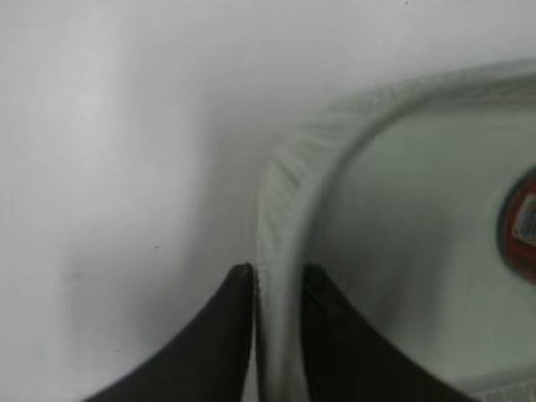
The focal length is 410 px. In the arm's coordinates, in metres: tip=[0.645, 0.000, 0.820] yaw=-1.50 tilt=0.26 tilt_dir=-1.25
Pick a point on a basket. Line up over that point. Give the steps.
Basket: pixel (285, 201)
Going straight down, the gripper lands at: (250, 243)
Gap right in the picture ≈ 0.014 m
Gap up in the picture ≈ 0.016 m
Picture right, in the arm's axes = (cos(yaw), sin(yaw)) = (cos(-1.50), sin(-1.50)) = (0.071, -0.997)
Picture up, in the arm's axes = (-sin(yaw), cos(yaw)) = (0.997, 0.071)
Move = gap right × picture right + gap up × picture up = 0.014 × (0.071, -0.997) + 0.016 × (0.997, 0.071) = (0.017, -0.013) m
Target = tip + move = (0.645, 0.000) + (0.017, -0.013) = (0.662, -0.013) m
Length of the move = √(0.017² + (-0.013)²) = 0.021 m
Lined up before moving (within 0.02 m)? 0.021 ≥ 0.02, so no
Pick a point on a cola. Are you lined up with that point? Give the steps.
Cola: pixel (521, 225)
Going straight down, the gripper lands at: (250, 243)
Gap right in the picture ≈ 0.112 m
Gap up in the picture ≈ 0.002 m
Picture right, in the arm's axes = (cos(yaw), sin(yaw)) = (cos(-1.50), sin(-1.50)) = (0.071, -0.997)
Picture up, in the arm's axes = (-sin(yaw), cos(yaw)) = (0.997, 0.071)
Move = gap right × picture right + gap up × picture up = 0.112 × (0.071, -0.997) + 0.002 × (0.997, 0.071) = (0.010, -0.112) m
Target = tip + move = (0.645, 0.000) + (0.010, -0.112) = (0.655, -0.112) m
Length of the move = √(0.010² + (-0.112)²) = 0.112 m
Lined up (within 0.02 m)? 0.112 ≥ 0.02, so no
